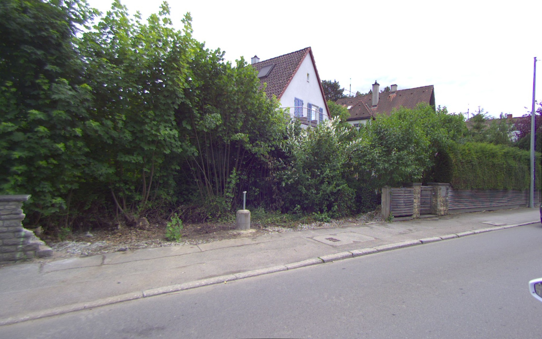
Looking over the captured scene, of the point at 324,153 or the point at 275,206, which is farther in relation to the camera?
the point at 275,206

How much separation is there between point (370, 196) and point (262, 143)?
4282mm

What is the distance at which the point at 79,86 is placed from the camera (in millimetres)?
5089

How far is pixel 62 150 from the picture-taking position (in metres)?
5.60

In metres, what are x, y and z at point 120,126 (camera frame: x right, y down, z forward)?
(-4.20, -1.19, 7.65)

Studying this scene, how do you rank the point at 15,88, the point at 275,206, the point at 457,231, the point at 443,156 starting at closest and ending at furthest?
1. the point at 15,88
2. the point at 457,231
3. the point at 275,206
4. the point at 443,156

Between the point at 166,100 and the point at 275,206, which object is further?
the point at 275,206

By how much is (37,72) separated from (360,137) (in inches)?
338

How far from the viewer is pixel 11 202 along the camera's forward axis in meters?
4.28

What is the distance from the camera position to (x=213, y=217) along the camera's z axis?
844 cm

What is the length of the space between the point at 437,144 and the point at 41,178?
42.4 feet

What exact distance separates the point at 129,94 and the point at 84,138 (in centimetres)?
171

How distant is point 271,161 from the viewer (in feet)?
33.1

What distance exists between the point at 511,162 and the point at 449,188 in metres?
5.99

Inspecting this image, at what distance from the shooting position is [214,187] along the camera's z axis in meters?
8.75

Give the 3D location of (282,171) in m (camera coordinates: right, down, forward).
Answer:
(0.34, -0.01, 9.90)

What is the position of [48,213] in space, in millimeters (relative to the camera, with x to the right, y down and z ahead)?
(-5122, 924, 6330)

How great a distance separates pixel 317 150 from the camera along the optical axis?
31.3ft

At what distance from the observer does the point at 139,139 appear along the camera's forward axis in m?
6.92

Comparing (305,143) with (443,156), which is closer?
(305,143)

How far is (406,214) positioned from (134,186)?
8.78 m

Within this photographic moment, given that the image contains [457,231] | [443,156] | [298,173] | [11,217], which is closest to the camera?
[11,217]

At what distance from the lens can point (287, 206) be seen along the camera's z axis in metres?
10.4
